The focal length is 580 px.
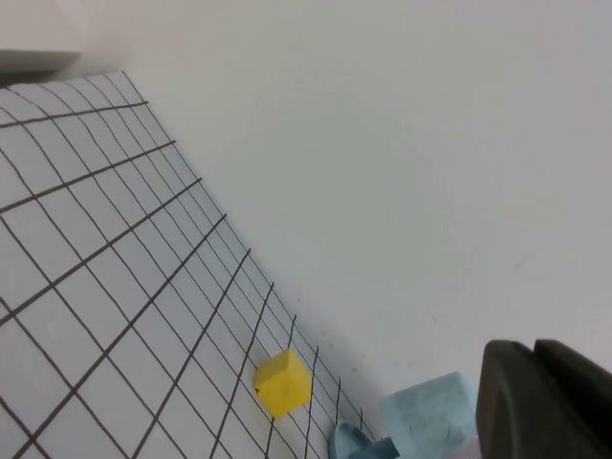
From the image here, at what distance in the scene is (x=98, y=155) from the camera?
46.8cm

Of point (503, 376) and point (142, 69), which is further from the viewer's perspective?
point (142, 69)

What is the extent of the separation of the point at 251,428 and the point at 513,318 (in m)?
0.374

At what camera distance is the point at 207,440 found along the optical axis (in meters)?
0.381

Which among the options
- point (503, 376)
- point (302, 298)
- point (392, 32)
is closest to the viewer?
point (503, 376)

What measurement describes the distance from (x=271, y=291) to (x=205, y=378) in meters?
0.256

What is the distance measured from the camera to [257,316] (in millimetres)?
589

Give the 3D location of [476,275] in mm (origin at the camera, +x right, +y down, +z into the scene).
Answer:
(194, 47, 672)

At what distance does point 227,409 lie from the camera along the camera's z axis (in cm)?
42.6

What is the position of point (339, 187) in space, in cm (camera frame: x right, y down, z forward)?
(3.6, -5.4, 65.6)

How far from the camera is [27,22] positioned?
542 millimetres

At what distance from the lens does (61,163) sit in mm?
410

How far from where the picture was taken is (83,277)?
0.359m

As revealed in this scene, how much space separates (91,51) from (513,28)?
444 millimetres

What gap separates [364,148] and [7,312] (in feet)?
1.414

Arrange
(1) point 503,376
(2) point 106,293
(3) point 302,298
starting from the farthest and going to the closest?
(3) point 302,298, (2) point 106,293, (1) point 503,376

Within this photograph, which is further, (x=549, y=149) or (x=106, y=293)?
(x=549, y=149)

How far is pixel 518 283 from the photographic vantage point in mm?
670

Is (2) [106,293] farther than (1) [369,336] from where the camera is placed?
No

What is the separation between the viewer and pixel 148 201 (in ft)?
1.661

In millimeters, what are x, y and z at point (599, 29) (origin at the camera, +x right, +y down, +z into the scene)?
(288, -205, 581)

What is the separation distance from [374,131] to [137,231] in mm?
293

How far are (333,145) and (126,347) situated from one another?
1.173 feet
